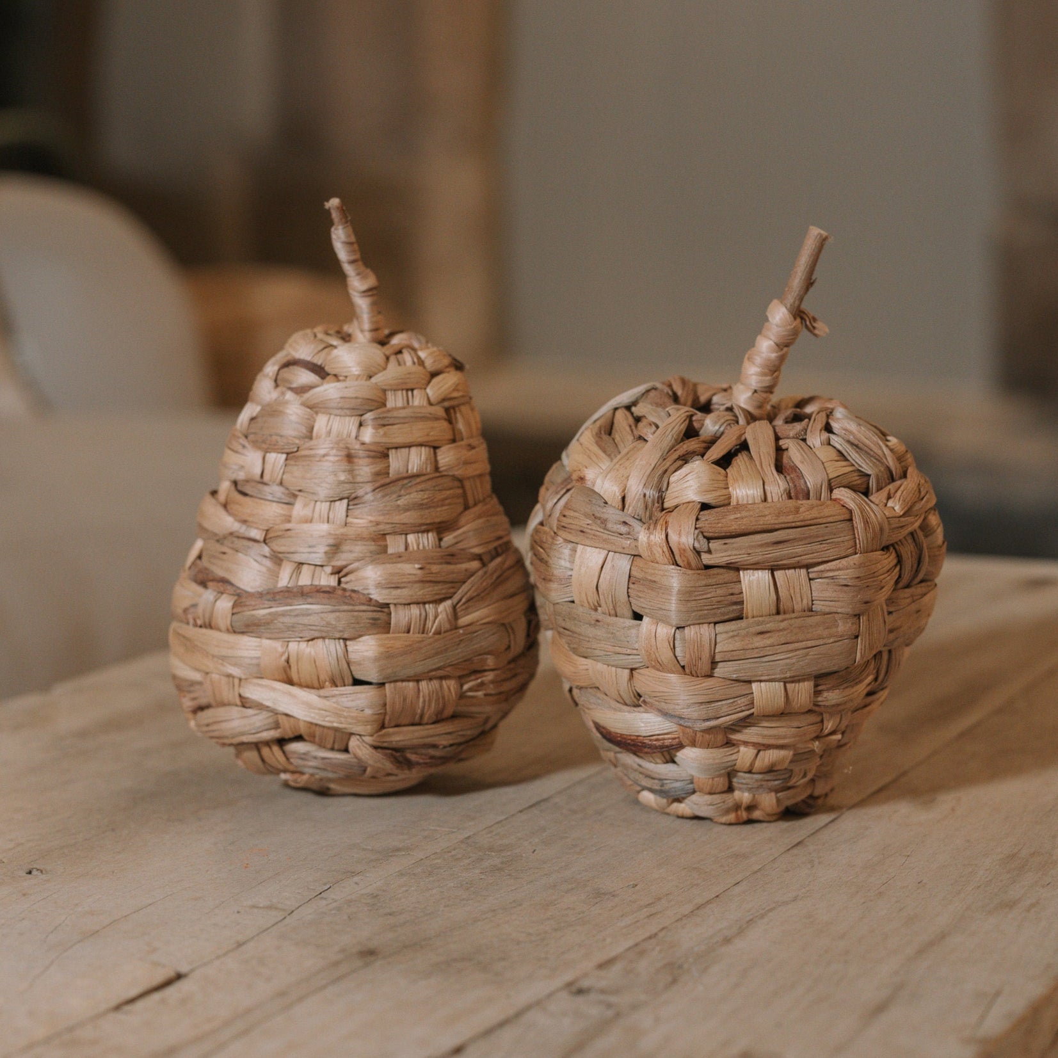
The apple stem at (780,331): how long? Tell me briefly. Around 53 millimeters, longest side.
